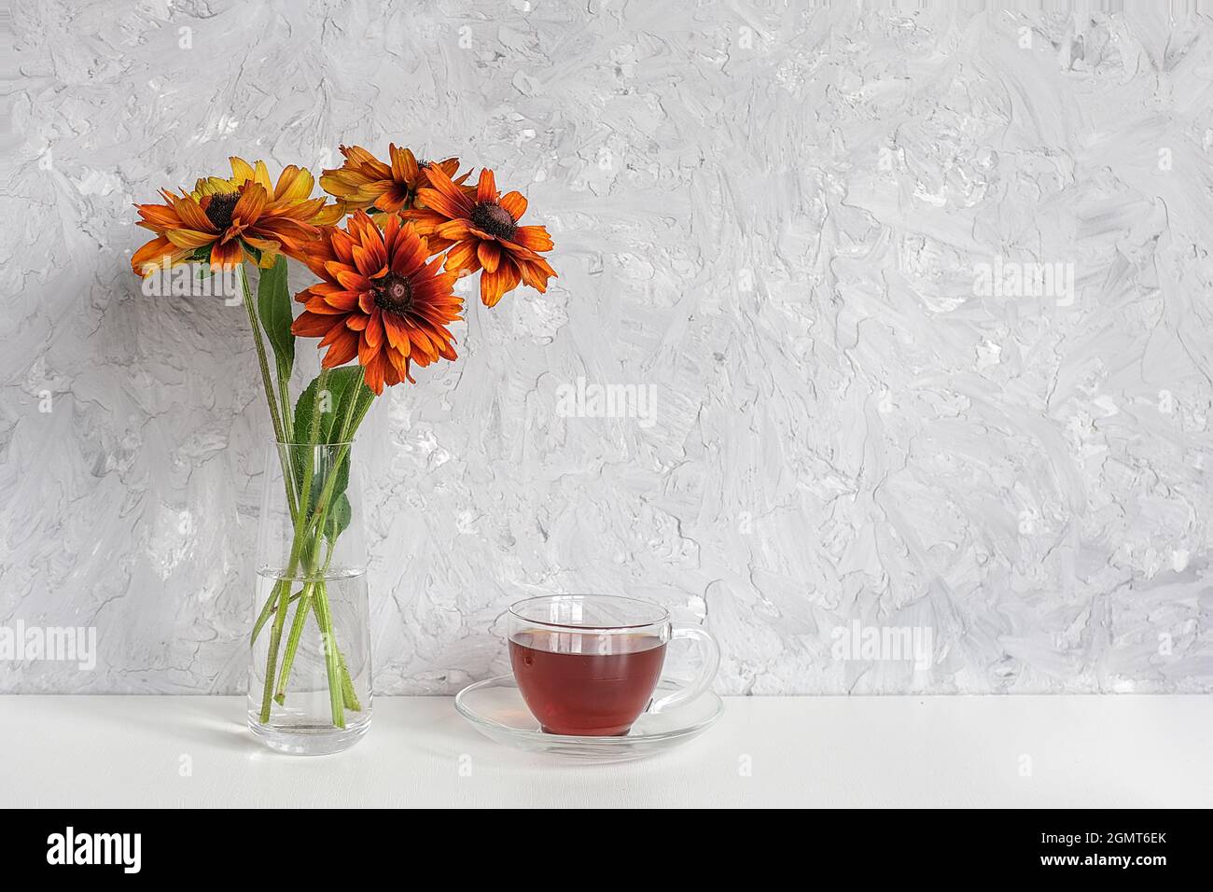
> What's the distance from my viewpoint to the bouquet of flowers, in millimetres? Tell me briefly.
About 797 mm.
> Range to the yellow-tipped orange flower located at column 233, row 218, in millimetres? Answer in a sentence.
I'd say 817 mm.
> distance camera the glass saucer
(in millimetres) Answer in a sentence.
The glass saucer sits about 862 mm away.
